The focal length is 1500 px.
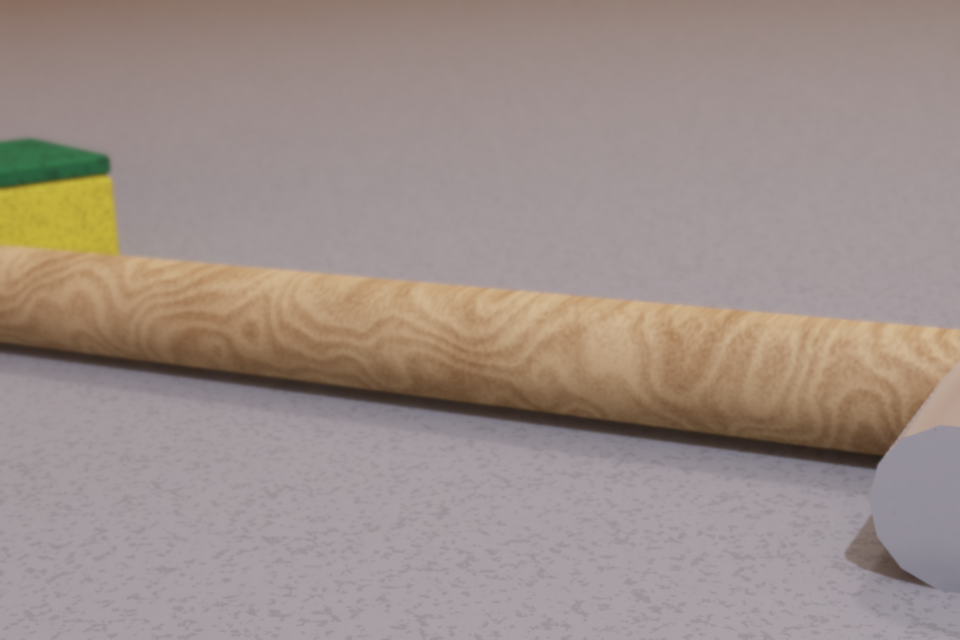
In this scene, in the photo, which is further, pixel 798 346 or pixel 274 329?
pixel 274 329

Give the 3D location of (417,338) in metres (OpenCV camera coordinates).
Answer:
(-0.013, 0.004, 0.314)

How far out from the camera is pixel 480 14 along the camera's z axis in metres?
1.751

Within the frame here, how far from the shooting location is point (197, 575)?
24.3 centimetres

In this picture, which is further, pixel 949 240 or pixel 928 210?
pixel 928 210

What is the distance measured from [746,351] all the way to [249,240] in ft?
0.858

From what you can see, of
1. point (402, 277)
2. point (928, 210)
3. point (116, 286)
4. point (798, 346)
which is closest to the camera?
point (798, 346)

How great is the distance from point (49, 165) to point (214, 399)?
155 millimetres

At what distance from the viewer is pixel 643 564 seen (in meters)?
0.241

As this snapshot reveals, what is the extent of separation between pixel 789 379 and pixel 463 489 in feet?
0.209

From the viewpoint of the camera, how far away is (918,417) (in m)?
0.234

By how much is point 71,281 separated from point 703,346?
0.524 ft

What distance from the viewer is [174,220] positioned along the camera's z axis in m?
0.549

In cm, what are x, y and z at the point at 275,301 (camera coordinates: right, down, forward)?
(-4.5, -0.4, 33.3)

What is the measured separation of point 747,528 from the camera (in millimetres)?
254

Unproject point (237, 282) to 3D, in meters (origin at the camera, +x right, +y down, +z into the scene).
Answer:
(-0.055, -0.009, 0.341)

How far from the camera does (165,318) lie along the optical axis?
34.5 centimetres

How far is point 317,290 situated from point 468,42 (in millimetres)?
1035

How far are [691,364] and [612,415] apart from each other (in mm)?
22

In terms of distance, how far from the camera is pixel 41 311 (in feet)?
1.191

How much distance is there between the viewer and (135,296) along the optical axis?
1.148ft

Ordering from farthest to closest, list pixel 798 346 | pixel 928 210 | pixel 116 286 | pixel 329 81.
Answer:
1. pixel 329 81
2. pixel 928 210
3. pixel 116 286
4. pixel 798 346
